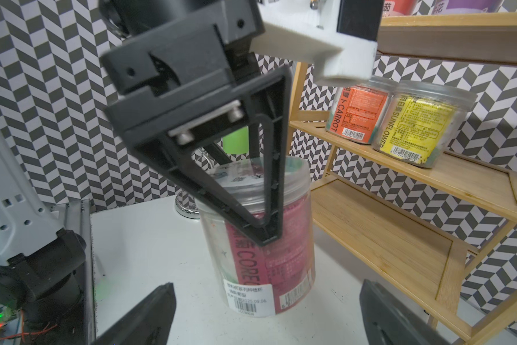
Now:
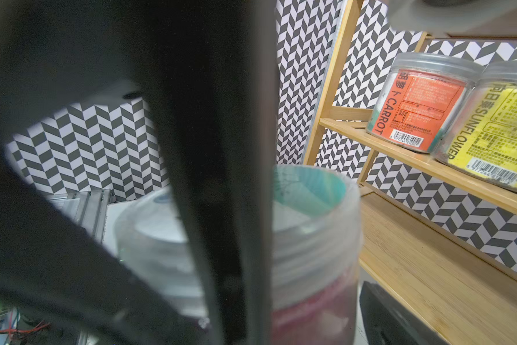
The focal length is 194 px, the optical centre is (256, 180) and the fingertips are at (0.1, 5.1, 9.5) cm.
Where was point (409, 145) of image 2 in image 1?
[355, 139]
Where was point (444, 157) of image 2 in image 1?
[378, 146]
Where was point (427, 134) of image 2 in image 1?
[367, 130]
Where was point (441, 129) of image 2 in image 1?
[375, 126]
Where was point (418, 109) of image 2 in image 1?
[359, 112]
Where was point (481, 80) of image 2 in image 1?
[395, 92]
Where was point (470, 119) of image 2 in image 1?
[391, 119]
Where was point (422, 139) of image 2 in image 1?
[363, 134]
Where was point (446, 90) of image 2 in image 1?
[375, 98]
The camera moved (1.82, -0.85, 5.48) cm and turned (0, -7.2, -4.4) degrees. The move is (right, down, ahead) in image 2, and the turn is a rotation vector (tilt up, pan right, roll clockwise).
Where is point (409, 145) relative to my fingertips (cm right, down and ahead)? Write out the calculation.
Match in image 1: (355, 139)
Lens distortion: small
With the camera's turn undone = (355, 139) rotated by (0, 7.2, 4.4) degrees = (391, 145)
Shift in x = 391 - 409 = -18 px
Pixels from centre = 391 - 256 = 135 px
Depth = (focal length * move right - pixels from centre * move ahead) / shift = (194 * 1.82 - 135 * 5.48) / (-18) = (353.08 - 739.8) / (-18) = -386.72 / (-18) = 21.5 cm
Right of the camera: about 16.9 cm
Down from the camera: about -3.7 cm
Offset = (right, down, depth) - fingertips = (16.9, -3.7, 21.5) - (0.1, 5.1, 9.5) = (16.8, -8.8, 12.0) cm
Between the fingers? no
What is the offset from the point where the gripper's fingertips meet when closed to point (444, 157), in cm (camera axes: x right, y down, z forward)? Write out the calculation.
Match in image 1: (378, 146)
Lens distortion: small, but non-square pixels can throw off triangulation
Depth by eye: about 19.0 cm
Right of the camera = (x - centre x) * depth / focal length = (444 - 256) * 19.0 / 194 = 18.4 cm
Down from the camera = (y - centre y) * depth / focal length = (157 - 180) * 19.0 / 194 = -2.3 cm
Offset = (right, down, depth) - fingertips = (18.4, -2.3, 19.0) - (0.1, 5.1, 9.5) = (18.3, -7.4, 9.5) cm
Between the fingers? no
